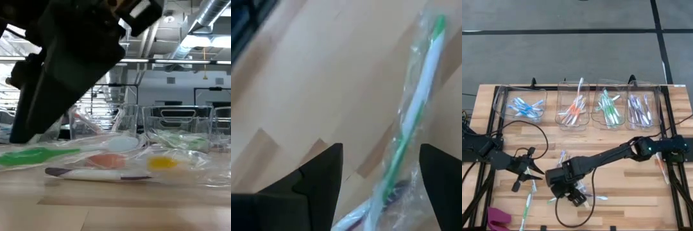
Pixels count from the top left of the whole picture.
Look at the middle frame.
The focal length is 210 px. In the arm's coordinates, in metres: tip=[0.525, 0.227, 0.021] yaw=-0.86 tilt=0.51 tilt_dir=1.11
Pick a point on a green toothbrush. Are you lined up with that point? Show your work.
Green toothbrush: at (409, 122)
Spot straight below the gripper: (387, 149)
Error right in the image ≈ 0.014 m
Error up in the image ≈ 0.018 m
Image right, in the arm's axes = (cos(yaw), sin(yaw)) = (cos(-0.86), sin(-0.86)) = (0.652, -0.758)
Image up, in the arm's axes = (-sin(yaw), cos(yaw)) = (0.758, 0.652)
Move = error right × image right + error up × image up = 0.014 × (0.652, -0.758) + 0.018 × (0.758, 0.652) = (0.023, 0.001) m
Goal = tip + move = (0.525, 0.227) + (0.023, 0.001) = (0.548, 0.228) m
Length of the move = √(0.023² + 0.001²) = 0.023 m
Lined up (within 0.02 m)? 0.023 ≥ 0.02, so no
